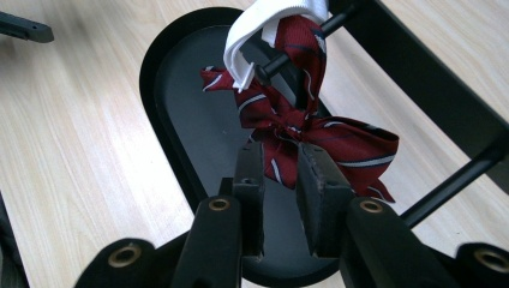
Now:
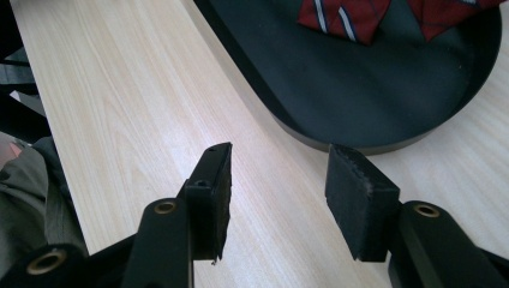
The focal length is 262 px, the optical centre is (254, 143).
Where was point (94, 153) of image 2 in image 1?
[56, 250]
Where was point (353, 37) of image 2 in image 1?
[281, 181]
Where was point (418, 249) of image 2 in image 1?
on the gripper
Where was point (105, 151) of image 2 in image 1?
[67, 250]
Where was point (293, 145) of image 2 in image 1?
hidden
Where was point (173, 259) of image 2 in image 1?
on the gripper
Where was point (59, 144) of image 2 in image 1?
[19, 237]
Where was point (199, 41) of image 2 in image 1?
[159, 155]
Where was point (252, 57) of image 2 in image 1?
[203, 180]
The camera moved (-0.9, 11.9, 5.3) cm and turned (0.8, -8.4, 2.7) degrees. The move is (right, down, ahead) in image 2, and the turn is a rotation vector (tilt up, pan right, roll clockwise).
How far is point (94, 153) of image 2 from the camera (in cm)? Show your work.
Same point in image 1: (56, 250)
Lens distortion: small
Corrected for the turn = (56, 250) rotated by (-0.8, 8.4, -2.7) degrees = (114, 252)
Shift in y = 252 - 153 = 99 px
Pixels from centre = 252 - 143 = 109 px
Depth = (focal length · move down - pixels from centre · move ahead) / shift = (262 · 11.9 - 109 · 5.3) / 99 = (3117.8 - 577.7) / 99 = 2540.1 / 99 = 25.7 cm
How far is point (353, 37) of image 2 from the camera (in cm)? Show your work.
Same point in image 1: (281, 181)
Lens distortion: small
Corrected for the turn = (281, 181) rotated by (-0.8, 8.4, -2.7) degrees = (323, 184)
Shift in y = 184 - 37 = 147 px
Pixels from centre = 184 - 143 = 41 px
Depth = (focal length · move down - pixels from centre · move ahead) / shift = (262 · 11.9 - 41 · 5.3) / 147 = (3117.8 - 217.3) / 147 = 2900.5 / 147 = 19.7 cm
